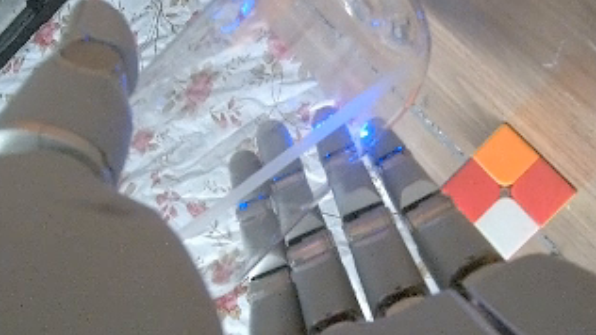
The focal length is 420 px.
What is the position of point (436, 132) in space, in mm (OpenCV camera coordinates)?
(109, -24, 327)

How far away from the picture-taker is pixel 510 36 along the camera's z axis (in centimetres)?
17.1

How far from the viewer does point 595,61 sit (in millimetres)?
140

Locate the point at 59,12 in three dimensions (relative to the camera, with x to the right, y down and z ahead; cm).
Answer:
(-42.5, -25.1, 83.1)

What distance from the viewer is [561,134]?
0.609 ft

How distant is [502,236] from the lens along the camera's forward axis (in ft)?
0.696

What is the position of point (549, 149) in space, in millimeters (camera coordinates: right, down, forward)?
(124, -8, 202)

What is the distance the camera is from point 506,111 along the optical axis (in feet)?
0.703

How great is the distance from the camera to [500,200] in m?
0.216

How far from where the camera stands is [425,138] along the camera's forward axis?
367 mm

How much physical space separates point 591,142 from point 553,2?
6.3 centimetres

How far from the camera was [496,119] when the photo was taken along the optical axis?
0.230m

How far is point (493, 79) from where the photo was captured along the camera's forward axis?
20.5cm
